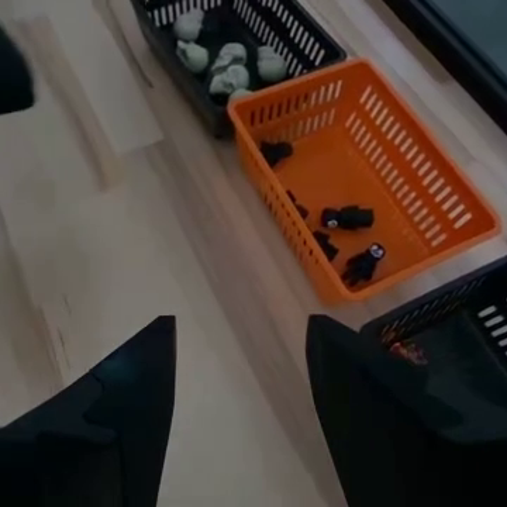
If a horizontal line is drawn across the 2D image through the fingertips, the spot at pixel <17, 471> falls below it.
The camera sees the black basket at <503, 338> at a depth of 285 millimeters.
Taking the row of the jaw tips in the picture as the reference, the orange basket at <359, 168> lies above it.
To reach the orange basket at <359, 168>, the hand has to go right.
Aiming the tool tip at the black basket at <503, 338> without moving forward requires 183 millimeters to the right and 92 millimeters down.
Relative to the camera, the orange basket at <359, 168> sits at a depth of 351 millimeters.
